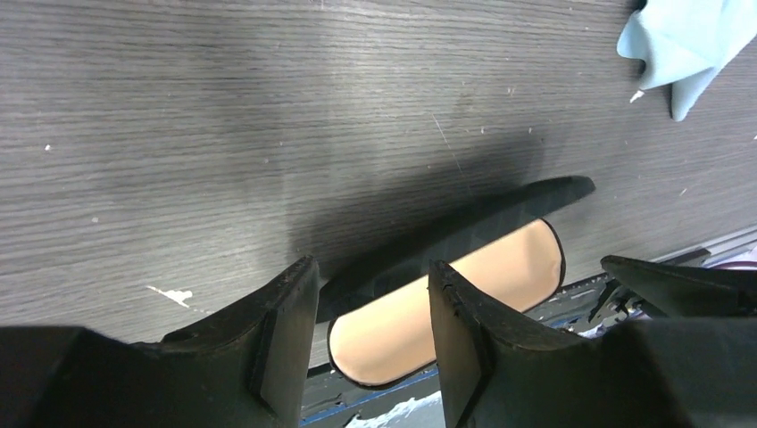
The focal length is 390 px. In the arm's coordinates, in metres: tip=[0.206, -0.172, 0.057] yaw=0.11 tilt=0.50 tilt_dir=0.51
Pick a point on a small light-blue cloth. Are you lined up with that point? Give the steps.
Small light-blue cloth: at (686, 35)
Where the gripper would land: (329, 200)
Error right in the picture ≈ 0.187 m
Error up in the picture ≈ 0.058 m
Picture right, in the arm's axes = (cos(yaw), sin(yaw)) = (cos(0.11), sin(0.11)) = (0.994, 0.110)
Picture up, in the arm's axes = (-sin(yaw), cos(yaw)) = (-0.110, 0.994)
Move = error right * picture right + error up * picture up = 0.187 * (0.994, 0.110) + 0.058 * (-0.110, 0.994) = (0.179, 0.078) m
Target = tip + move = (0.206, -0.172) + (0.179, 0.078) = (0.385, -0.094) m
Length of the move = sqrt(0.179^2 + 0.078^2) = 0.195 m
Lined up (within 0.02 m)? 0.195 >= 0.02, so no
